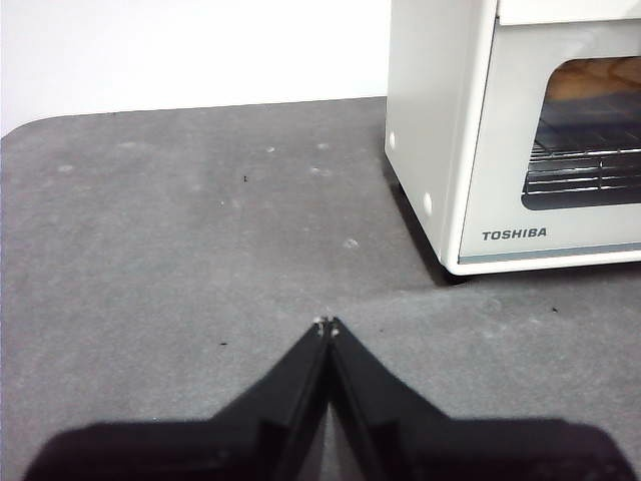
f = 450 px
From where this photo was taken, how far away is point (145, 254) in inches? Digits only.
14.7
How far is point (543, 60) from where the picture was taken in inches? Digits only.
8.8
Point (534, 280): less than 9 inches from camera? Return a boolean.
False
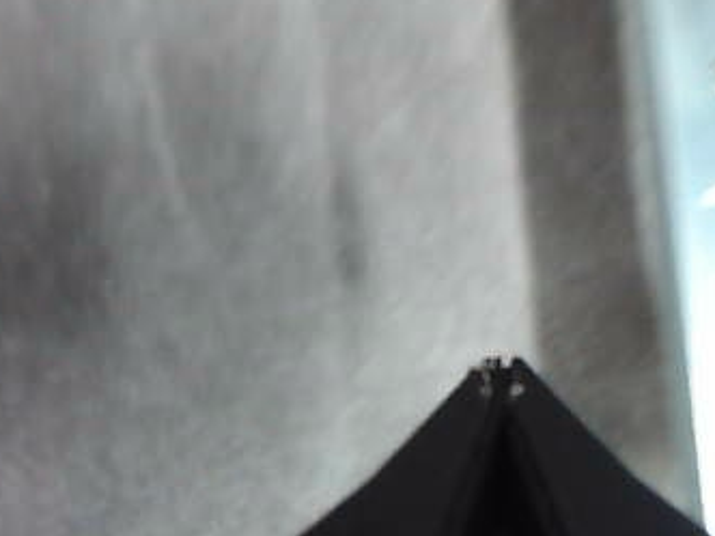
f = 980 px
From where this photo was taken, how far away is point (311, 179) in inches? Digits only.
6.8
How far is point (492, 455) from where the picture was taken in inches? Digits only.
4.2
Point (711, 117): less than 10 inches from camera? Return a boolean.
True
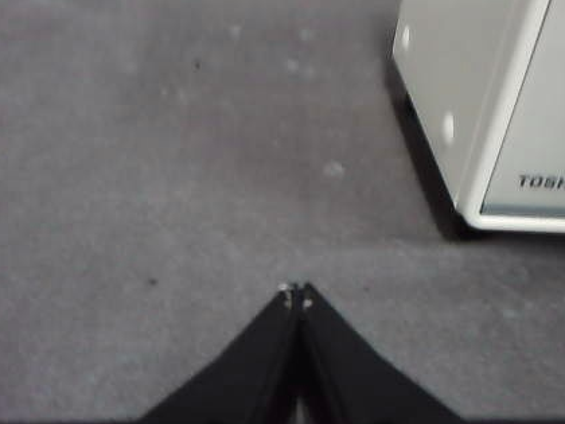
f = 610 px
From where this photo was taken, how far away is point (363, 384) in inches? Digits only.
3.5
How far is point (145, 236) from where the picture was taken in inches? Digits only.
12.2
Point (358, 90): less than 8 inches from camera? Return a boolean.
False
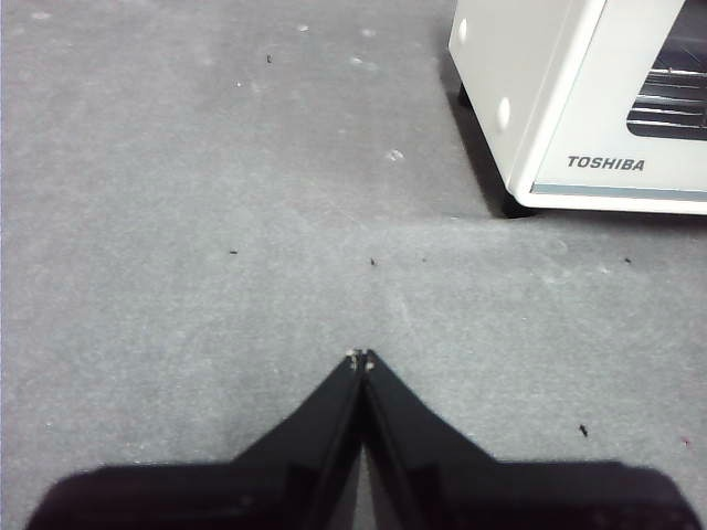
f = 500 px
From where this photo was taken, how far away is point (333, 310) in inches? Digits only.
9.4
How far is point (521, 159) from where the picture was taken in inches? Digits only.
10.1
Point (320, 494): less than 6 inches from camera? Return a boolean.
True
